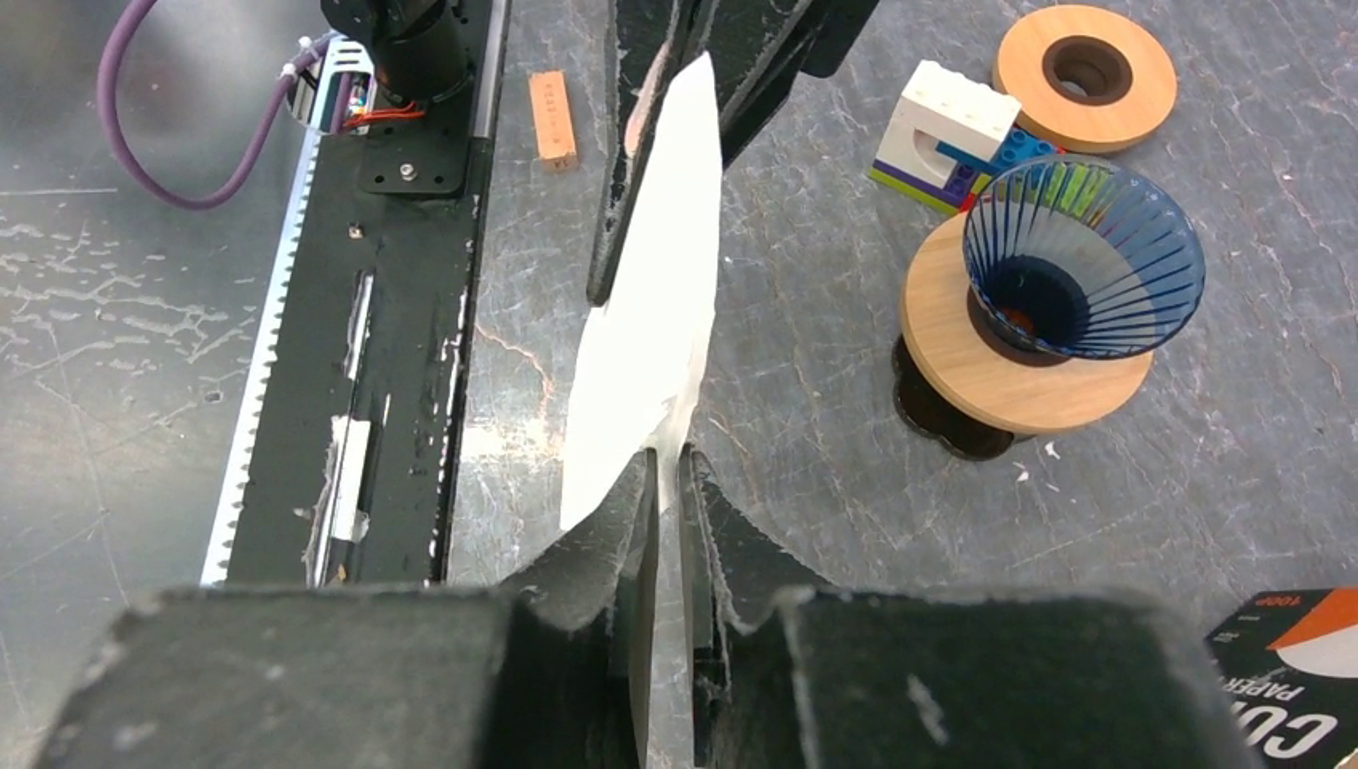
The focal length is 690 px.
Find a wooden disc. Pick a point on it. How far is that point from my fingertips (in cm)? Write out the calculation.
Where the fingertips would meet: pixel (668, 465), depth ≈ 15.0 cm
Wooden disc: pixel (1072, 44), depth ≈ 48.1 cm
Forward = object depth - fingertip depth = 48.1 - 15.0 = 33.1 cm
Right of the fingertips ≈ 28.0 cm
Down from the fingertips ≈ -25.7 cm
Distance = √(forward² + right² + down²) = √(33.1² + 28.0² + (-25.7)²) = 50.4 cm
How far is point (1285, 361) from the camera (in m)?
0.427
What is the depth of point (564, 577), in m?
0.081
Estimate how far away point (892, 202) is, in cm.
46.6
